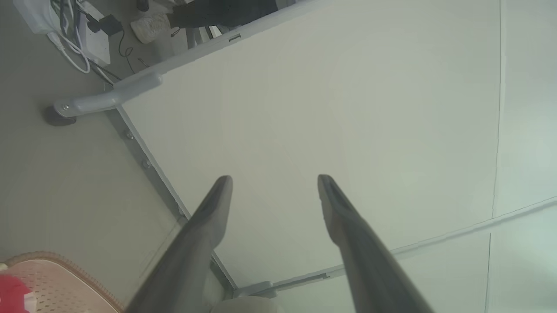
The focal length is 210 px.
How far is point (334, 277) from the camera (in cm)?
98.6
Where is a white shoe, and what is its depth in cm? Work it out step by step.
Location: (149, 25)
Edges: (146, 16), (155, 37)
Apparent size = √((155 - 146)² + (37 - 16)²) = 23 px
Real size ≈ 11.7 cm
Distance = focal length × real size / apparent size = 210 × 11.7 / 23 = 106.8 cm
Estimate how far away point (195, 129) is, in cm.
69.7
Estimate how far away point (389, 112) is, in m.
0.68
